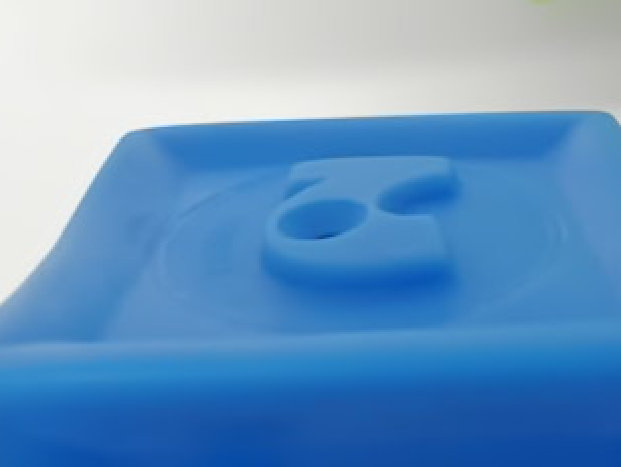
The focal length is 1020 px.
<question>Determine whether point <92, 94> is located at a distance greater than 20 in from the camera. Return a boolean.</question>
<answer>false</answer>
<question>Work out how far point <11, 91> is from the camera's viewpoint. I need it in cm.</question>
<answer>28 cm</answer>
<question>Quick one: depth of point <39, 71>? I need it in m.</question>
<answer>0.28 m</answer>
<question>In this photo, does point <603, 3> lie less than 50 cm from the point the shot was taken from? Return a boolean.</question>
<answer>true</answer>
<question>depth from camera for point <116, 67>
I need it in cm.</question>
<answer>28 cm</answer>
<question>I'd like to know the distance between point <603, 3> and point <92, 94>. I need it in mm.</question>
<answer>139 mm</answer>
